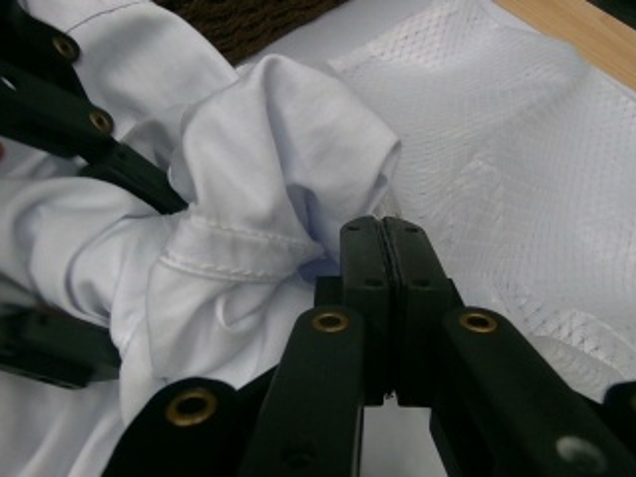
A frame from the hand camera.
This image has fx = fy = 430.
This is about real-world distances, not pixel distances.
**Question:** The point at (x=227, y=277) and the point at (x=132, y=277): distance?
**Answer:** approx. 0.028 meters

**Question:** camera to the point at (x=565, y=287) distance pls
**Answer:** approx. 0.229 meters

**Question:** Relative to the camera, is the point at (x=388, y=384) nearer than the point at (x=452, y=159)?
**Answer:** yes

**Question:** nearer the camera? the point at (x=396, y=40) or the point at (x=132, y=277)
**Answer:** the point at (x=132, y=277)

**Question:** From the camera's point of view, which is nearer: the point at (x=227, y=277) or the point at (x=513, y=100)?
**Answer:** the point at (x=227, y=277)

